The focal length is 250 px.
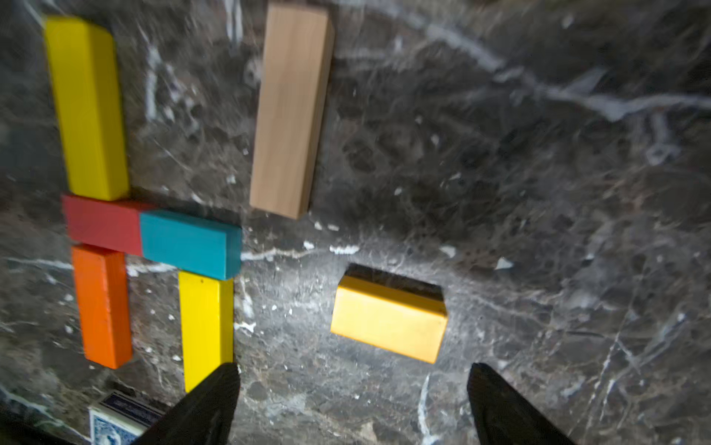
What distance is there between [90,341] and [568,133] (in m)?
0.333

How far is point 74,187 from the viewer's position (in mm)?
159

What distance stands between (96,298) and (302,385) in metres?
0.160

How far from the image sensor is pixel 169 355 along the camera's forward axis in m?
0.198

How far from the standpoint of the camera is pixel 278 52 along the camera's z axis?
0.386 feet

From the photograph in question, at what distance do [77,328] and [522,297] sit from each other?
34.0 cm

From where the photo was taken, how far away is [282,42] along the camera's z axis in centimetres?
11.6

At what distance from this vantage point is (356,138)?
133mm

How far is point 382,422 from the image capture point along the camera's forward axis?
0.170 m

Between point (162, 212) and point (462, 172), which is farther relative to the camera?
point (162, 212)

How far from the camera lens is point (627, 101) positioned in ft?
0.350

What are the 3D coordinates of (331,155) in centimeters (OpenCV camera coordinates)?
(-1.1, -3.7, 13.8)

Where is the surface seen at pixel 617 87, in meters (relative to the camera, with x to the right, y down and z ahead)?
(0.113, -0.056, 0.106)

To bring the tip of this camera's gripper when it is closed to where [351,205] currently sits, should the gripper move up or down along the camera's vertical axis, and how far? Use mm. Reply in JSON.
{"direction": "up", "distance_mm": 63}

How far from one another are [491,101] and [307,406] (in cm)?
21.1

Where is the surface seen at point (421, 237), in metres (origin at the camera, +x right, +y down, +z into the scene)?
(0.039, 0.005, 0.138)

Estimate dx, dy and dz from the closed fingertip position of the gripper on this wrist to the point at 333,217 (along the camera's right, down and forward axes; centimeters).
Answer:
(-1.1, -5.7, 5.0)

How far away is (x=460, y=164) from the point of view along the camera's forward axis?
0.125 meters

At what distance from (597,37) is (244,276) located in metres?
0.212

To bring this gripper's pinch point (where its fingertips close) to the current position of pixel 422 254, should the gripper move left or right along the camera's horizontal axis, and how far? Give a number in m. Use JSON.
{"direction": "right", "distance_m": 0.039}

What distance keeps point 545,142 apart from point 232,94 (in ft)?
0.535

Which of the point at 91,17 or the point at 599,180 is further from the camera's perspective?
the point at 91,17

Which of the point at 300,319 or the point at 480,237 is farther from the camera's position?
the point at 300,319

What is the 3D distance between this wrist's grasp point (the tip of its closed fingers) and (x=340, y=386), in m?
0.091

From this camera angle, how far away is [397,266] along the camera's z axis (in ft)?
0.473
